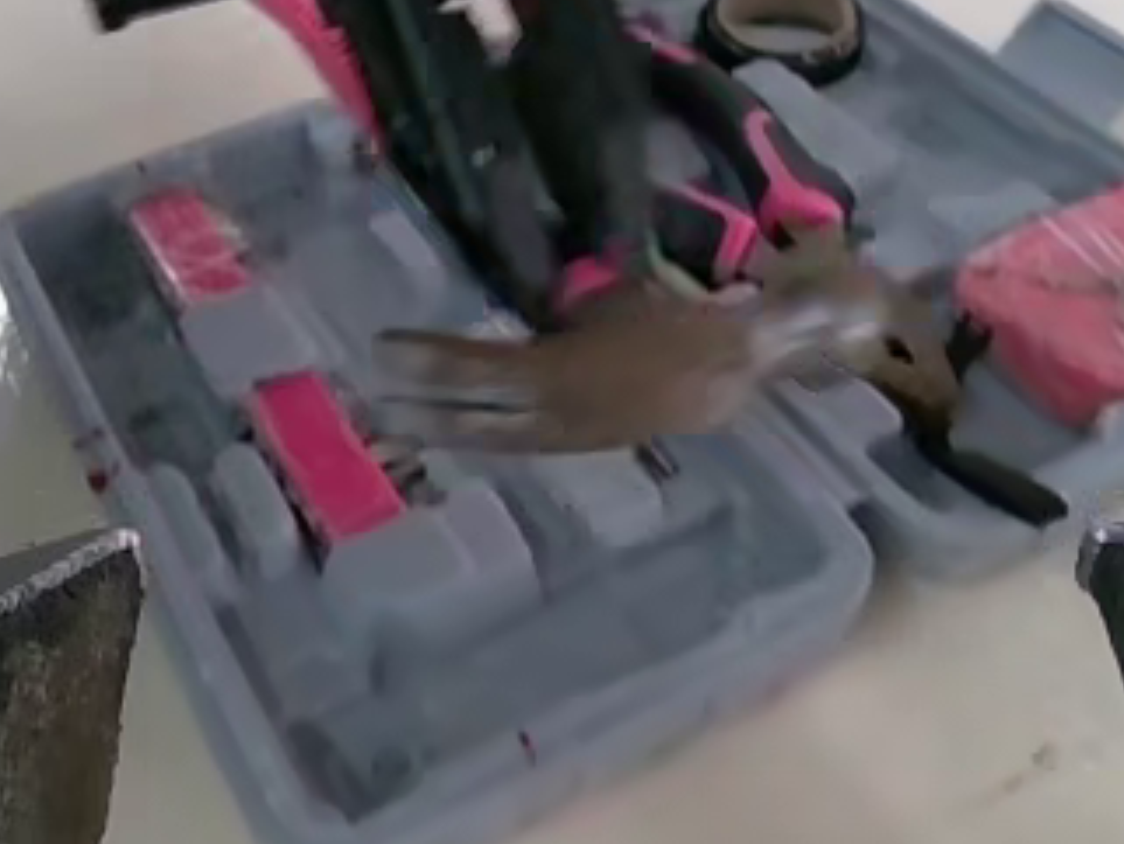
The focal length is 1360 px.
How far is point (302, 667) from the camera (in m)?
0.247
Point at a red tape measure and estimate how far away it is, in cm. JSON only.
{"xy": [1111, 288], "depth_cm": 28.6}
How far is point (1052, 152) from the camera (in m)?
0.327
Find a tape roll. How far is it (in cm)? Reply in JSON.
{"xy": [782, 12], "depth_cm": 38.0}
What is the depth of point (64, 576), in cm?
8.6
